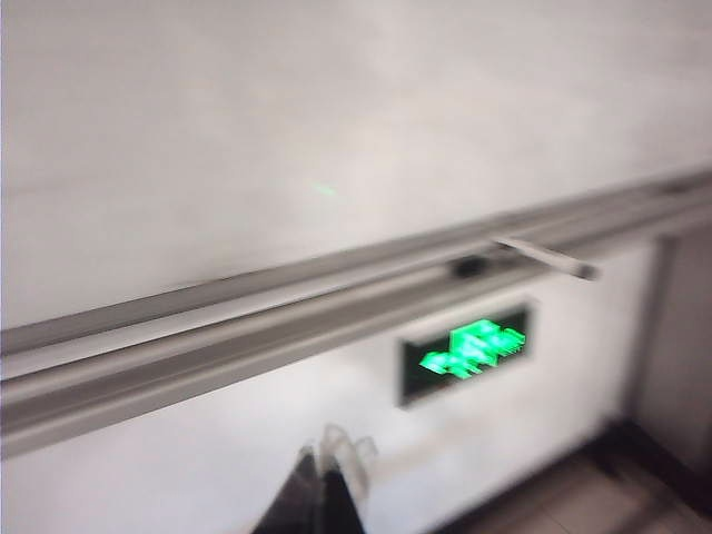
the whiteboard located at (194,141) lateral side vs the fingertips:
left
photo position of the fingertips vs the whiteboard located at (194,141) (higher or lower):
lower
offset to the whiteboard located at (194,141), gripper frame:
left 10.3 cm, up 9.7 cm, forward 18.0 cm
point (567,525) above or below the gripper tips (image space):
below
